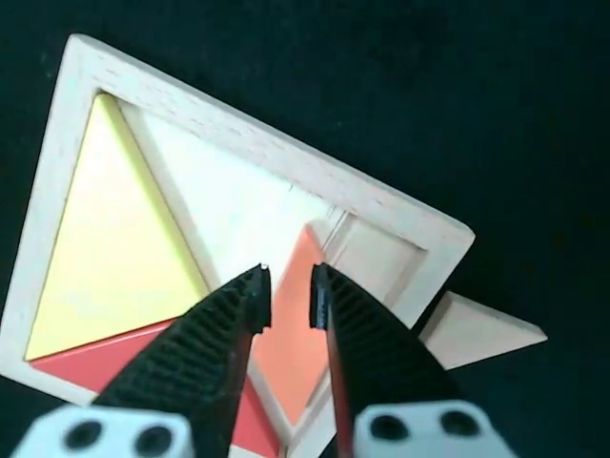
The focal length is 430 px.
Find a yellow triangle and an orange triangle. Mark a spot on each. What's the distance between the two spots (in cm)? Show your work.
Yellow triangle: pixel (124, 274), depth ≈ 13.5 cm
Orange triangle: pixel (291, 355), depth ≈ 14.7 cm
Offset across the image ≈ 5.9 cm
Depth offset = 14.7 − 13.5 = 1.2 cm
Total distance = √(offset across the image² + depth offset²) = √(5.9² + 1.2²) = 6.0 cm
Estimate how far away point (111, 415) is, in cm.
7.5
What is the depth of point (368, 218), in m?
0.124
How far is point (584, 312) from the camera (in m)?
0.141
